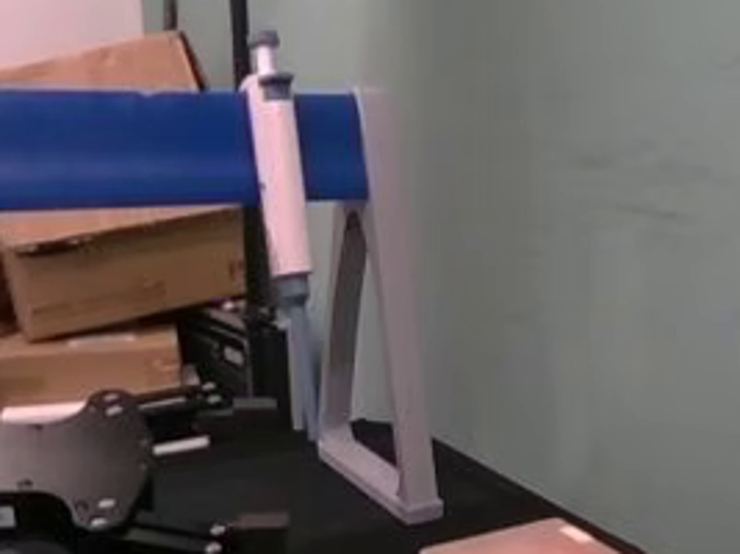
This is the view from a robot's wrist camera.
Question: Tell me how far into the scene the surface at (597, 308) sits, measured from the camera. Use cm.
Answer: 112.7 centimeters

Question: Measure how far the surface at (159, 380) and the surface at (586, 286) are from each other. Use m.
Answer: 0.956 meters

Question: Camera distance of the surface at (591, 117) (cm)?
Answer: 111.2 centimeters

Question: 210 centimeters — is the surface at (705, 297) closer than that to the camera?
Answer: Yes

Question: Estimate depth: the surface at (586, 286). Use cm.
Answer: 114.5 centimeters

